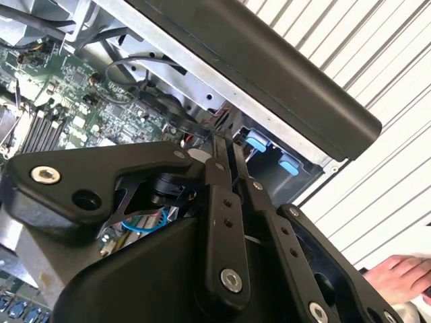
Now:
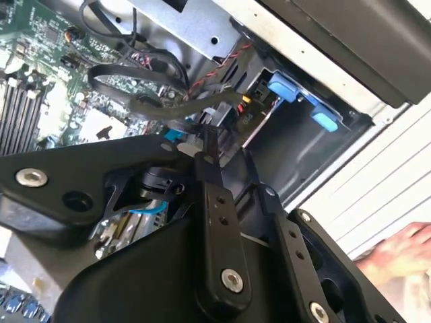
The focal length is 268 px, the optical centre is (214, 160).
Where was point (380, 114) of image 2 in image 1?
[328, 165]
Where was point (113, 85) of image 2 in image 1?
[124, 119]
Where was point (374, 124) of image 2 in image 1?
[324, 172]
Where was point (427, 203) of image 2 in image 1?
[399, 237]
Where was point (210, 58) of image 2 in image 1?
[205, 109]
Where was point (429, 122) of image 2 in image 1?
[394, 165]
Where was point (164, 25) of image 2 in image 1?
[170, 83]
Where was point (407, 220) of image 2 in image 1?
[382, 252]
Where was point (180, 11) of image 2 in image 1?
[183, 74]
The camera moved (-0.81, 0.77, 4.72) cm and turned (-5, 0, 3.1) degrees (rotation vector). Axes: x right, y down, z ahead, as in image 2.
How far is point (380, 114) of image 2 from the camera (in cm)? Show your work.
Same point in image 1: (328, 165)
Lens distortion: small
Corrected for the turn = (328, 165) rotated by (5, 0, -3.1) degrees = (328, 135)
Parallax in x = 328 - 380 = -52 px
Pixels from centre = 328 - 214 = 114 px
Depth = (focal length × move right - pixels from centre × move ahead) / parallax = (268 × (-0.81) - 114 × 4.72) / (-52) = (-217.08 - 538.08) / (-52) = -755.16 / (-52) = 14.5 cm
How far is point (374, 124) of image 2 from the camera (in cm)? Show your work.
Same point in image 1: (324, 172)
Lens distortion: small
Corrected for the turn = (324, 172) rotated by (5, 0, -3.1) degrees = (324, 143)
Parallax in x = 324 - 374 = -50 px
Pixels from centre = 324 - 214 = 110 px
Depth = (focal length × move right - pixels from centre × move ahead) / parallax = (268 × (-0.81) - 110 × 4.72) / (-50) = (-217.08 - 519.2) / (-50) = -736.28 / (-50) = 14.7 cm
